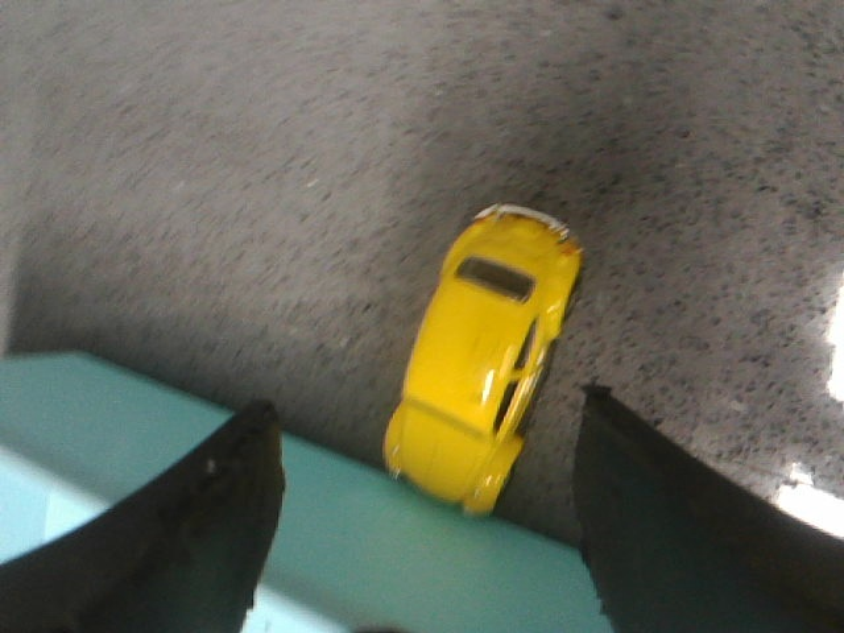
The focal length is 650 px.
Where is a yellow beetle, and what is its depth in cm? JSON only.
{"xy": [496, 310], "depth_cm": 20.3}
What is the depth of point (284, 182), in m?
0.272
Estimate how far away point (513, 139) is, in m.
0.233
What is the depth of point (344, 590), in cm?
16.9
